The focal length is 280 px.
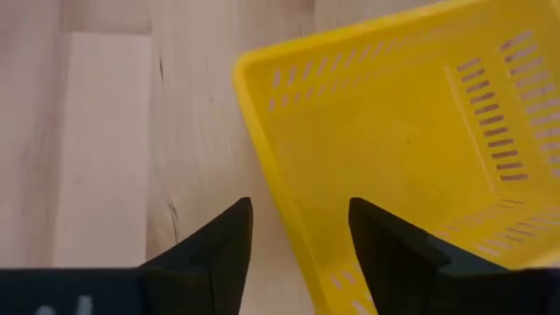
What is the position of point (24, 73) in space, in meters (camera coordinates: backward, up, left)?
(-0.143, 0.043, 0.127)

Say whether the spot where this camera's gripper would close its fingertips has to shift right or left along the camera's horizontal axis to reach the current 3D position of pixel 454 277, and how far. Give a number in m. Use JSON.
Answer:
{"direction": "right", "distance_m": 0.023}

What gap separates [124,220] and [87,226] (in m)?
0.017

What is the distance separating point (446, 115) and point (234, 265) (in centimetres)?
15.5

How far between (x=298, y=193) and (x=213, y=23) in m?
0.107

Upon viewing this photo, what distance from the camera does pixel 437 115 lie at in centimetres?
16.6

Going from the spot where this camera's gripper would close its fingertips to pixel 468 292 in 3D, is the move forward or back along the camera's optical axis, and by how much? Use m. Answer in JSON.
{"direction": "back", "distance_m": 0.059}

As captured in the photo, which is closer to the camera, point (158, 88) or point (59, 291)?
point (59, 291)

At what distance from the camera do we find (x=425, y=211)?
0.528ft

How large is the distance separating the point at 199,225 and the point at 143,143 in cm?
5.2

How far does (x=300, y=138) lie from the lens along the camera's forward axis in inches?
5.99

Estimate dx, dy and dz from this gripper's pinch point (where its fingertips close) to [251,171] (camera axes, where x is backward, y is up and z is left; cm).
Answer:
(-4.6, 1.2, 2.5)

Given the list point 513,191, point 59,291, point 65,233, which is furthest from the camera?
point 513,191

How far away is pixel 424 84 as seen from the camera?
16.5 cm

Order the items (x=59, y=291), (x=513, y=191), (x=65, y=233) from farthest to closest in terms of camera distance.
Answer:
(x=513, y=191)
(x=65, y=233)
(x=59, y=291)

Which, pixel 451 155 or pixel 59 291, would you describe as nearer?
pixel 59 291

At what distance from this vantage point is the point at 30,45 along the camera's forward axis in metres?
0.145

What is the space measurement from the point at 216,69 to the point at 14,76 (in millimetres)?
100

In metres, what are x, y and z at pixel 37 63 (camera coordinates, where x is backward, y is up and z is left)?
(-0.144, 0.049, 0.123)

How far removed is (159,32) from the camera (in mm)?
156

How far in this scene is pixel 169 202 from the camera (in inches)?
5.77

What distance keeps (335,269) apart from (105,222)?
4.69 inches

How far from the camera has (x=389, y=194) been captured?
0.159 meters

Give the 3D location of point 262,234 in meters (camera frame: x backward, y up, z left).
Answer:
(-0.152, -0.040, 0.008)

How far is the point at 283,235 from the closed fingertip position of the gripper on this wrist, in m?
0.051

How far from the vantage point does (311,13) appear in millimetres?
171

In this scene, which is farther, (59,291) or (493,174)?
(493,174)
